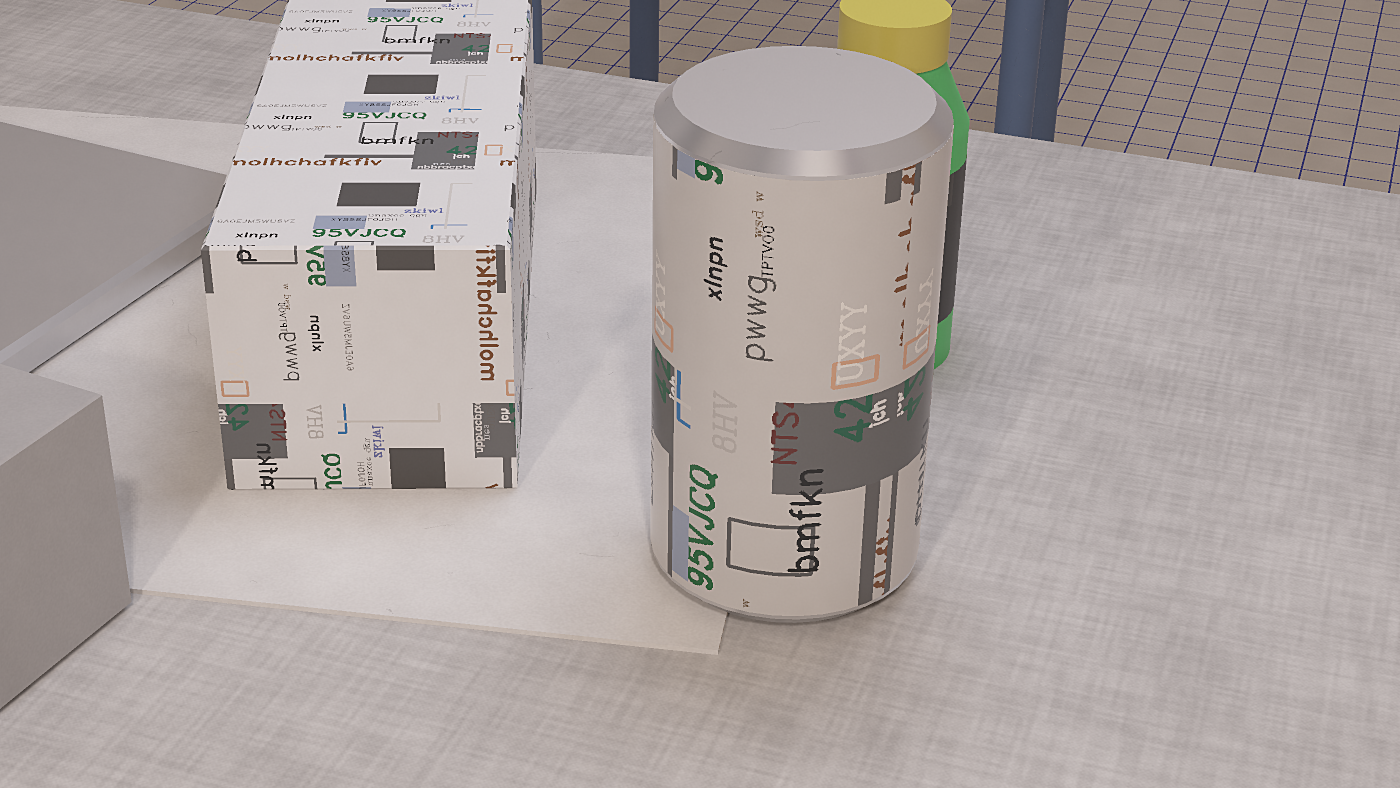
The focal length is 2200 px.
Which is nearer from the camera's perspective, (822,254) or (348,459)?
(822,254)

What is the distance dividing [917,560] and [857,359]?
83mm

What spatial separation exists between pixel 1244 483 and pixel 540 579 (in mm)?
189

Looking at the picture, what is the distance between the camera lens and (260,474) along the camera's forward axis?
561mm

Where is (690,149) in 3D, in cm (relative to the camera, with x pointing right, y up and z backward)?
(-0.2, 5.2, -46.5)

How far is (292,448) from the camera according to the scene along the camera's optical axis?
557 mm

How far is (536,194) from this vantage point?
2.351 feet

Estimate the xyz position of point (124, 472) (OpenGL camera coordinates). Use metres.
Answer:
(-0.149, -0.020, -0.570)

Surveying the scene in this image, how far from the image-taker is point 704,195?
467mm

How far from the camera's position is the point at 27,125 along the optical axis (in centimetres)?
75.6

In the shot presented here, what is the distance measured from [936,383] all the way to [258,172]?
196mm

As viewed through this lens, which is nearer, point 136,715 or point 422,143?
point 136,715

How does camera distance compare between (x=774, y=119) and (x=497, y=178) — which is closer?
(x=774, y=119)

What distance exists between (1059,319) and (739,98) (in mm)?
203

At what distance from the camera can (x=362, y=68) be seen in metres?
0.624

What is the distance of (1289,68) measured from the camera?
102.37 inches

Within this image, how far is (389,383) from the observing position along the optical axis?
1.800 ft
